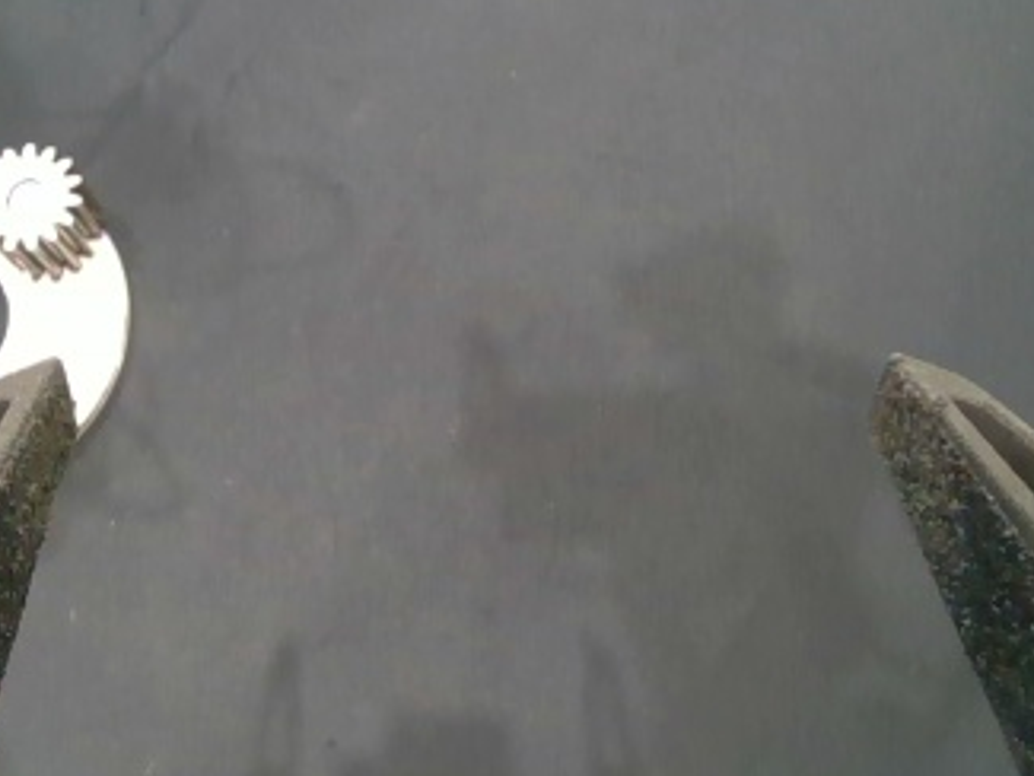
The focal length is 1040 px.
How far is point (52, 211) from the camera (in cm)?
39.2
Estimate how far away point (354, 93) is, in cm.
41.2
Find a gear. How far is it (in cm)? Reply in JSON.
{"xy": [39, 217], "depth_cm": 39.2}
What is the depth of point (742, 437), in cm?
37.0
